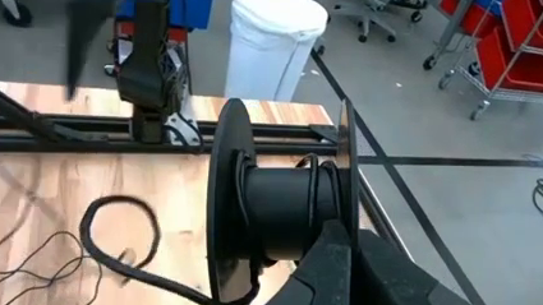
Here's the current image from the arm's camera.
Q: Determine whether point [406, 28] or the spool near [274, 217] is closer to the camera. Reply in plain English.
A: The spool near [274, 217], I think.
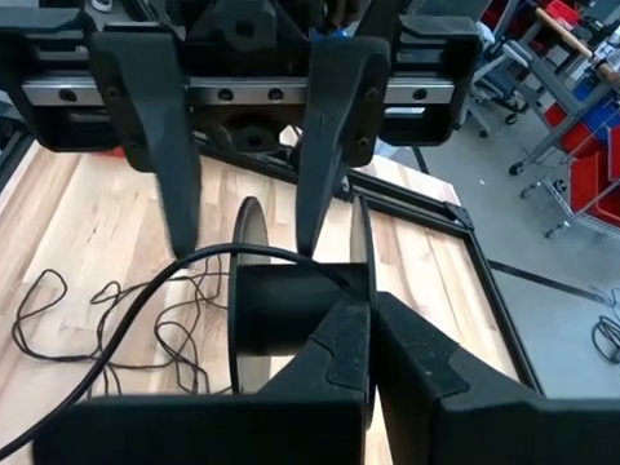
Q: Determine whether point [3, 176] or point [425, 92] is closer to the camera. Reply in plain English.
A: Point [425, 92], I think.
